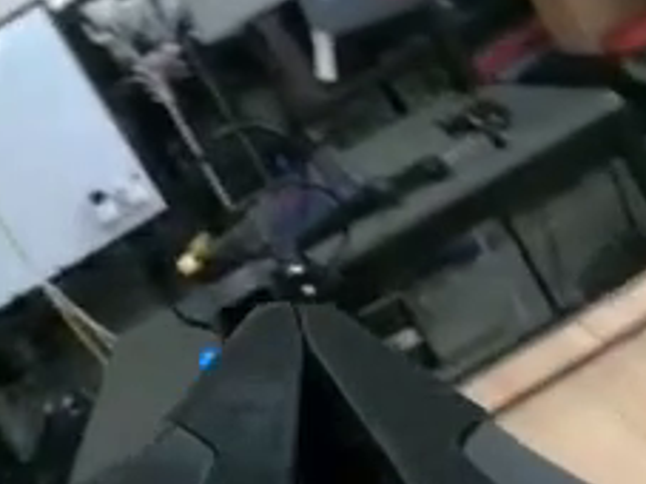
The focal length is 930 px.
- the spot at pixel (x=544, y=277) camera range: 10.8 ft
- distant one of the spot at pixel (x=112, y=135), the spot at pixel (x=388, y=254): the spot at pixel (x=112, y=135)
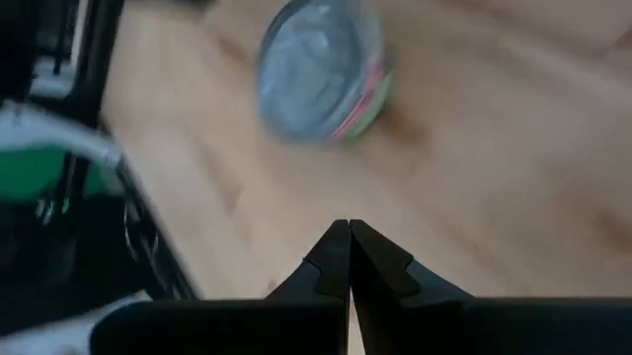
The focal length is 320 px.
- the spot at pixel (x=163, y=119) camera range: 1.2 ft
- distant one of the spot at pixel (x=397, y=93), the spot at pixel (x=607, y=231): the spot at pixel (x=397, y=93)
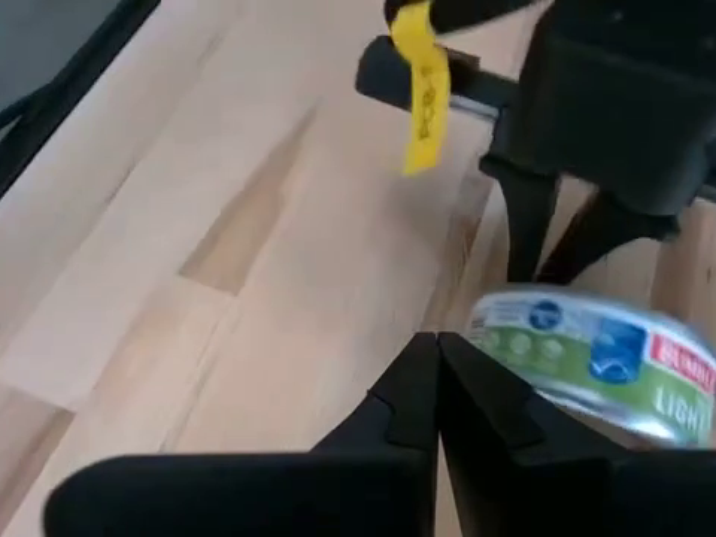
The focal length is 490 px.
- the spot at pixel (x=239, y=202) camera range: 0.8 ft
- distant one of the spot at pixel (x=497, y=170), the spot at pixel (x=114, y=191): the spot at pixel (x=114, y=191)
